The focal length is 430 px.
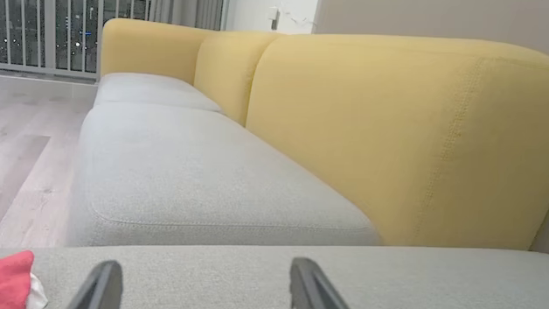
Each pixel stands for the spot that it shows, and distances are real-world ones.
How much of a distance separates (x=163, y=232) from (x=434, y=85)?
1.815ft

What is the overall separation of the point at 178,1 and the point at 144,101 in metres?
2.332

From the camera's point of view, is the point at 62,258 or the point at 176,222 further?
the point at 176,222

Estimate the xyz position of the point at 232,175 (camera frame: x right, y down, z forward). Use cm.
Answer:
(-8.2, 4.2, 86.2)

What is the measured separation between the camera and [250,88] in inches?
74.30

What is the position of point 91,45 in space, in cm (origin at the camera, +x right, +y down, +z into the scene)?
(-162.9, -98.3, 382.9)

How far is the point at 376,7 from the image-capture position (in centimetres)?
167.5

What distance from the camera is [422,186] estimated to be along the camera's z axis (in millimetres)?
837

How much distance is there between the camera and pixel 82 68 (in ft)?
12.665

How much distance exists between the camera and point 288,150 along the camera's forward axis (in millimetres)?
1378

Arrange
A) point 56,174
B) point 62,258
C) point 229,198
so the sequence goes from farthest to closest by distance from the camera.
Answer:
point 56,174
point 229,198
point 62,258

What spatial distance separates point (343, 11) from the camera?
6.247 ft

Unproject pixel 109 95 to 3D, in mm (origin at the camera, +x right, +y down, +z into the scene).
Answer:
(-715, -260, 1850)

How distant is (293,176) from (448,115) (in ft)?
1.058

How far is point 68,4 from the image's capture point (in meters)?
3.716

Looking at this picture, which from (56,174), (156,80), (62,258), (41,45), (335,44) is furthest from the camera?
(41,45)

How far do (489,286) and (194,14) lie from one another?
12.144ft

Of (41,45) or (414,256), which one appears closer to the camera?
(414,256)

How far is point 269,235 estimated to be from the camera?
2.385ft

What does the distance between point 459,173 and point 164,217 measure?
52.4 cm

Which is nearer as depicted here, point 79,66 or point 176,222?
point 176,222

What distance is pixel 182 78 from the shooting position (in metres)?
2.980

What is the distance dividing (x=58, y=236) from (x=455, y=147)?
107.7 centimetres
